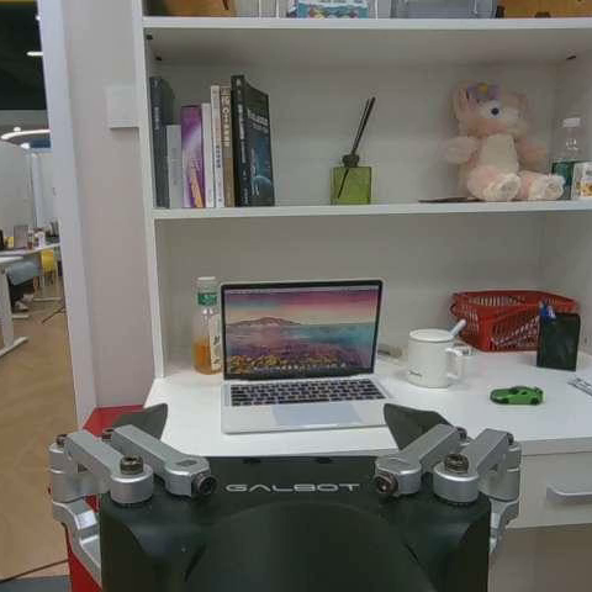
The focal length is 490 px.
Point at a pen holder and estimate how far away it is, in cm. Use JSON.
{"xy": [355, 194], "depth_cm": 113.7}
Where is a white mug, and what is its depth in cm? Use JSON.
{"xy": [432, 354], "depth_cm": 89.3}
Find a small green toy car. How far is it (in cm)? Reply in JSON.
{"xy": [517, 395], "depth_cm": 82.0}
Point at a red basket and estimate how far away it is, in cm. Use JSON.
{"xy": [501, 317], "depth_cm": 107.3}
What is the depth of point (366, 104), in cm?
112.5
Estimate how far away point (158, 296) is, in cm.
95.5
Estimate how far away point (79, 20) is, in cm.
107.1
